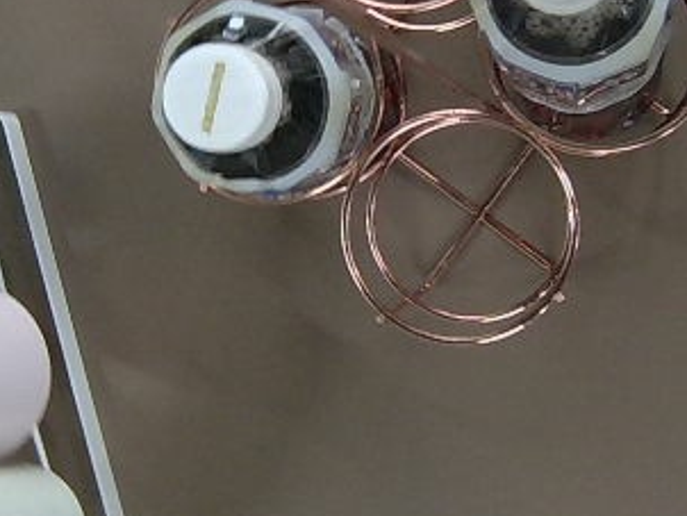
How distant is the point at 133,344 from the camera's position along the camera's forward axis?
541mm

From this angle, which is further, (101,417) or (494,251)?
(101,417)

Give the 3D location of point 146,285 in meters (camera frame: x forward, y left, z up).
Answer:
(0.537, 0.097, -0.013)

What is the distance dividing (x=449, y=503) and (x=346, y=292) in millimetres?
113

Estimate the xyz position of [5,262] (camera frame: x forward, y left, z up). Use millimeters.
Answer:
(544, 167, -2)

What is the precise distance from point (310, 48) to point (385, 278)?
0.182 metres

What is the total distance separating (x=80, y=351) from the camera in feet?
1.795

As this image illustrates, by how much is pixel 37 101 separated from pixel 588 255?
0.282 m

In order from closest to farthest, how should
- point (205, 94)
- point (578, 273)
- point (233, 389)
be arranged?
point (205, 94) < point (578, 273) < point (233, 389)

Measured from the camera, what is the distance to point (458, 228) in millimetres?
500

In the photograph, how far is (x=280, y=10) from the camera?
13.96 inches

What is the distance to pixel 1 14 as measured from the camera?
0.540 metres

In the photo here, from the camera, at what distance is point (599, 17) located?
0.994ft

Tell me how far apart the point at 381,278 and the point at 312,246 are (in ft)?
0.121

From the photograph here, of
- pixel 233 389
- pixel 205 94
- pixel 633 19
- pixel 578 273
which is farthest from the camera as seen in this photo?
pixel 233 389

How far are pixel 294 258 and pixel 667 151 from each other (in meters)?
0.185

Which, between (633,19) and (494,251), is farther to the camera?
(494,251)

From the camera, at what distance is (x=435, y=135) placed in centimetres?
49.8

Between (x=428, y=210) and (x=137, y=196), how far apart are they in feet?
0.477

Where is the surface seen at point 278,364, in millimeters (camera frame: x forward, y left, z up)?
(526, 31, -52)

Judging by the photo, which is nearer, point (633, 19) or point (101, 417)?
point (633, 19)

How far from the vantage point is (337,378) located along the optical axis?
52.0 centimetres

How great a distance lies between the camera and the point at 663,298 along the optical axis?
0.481m
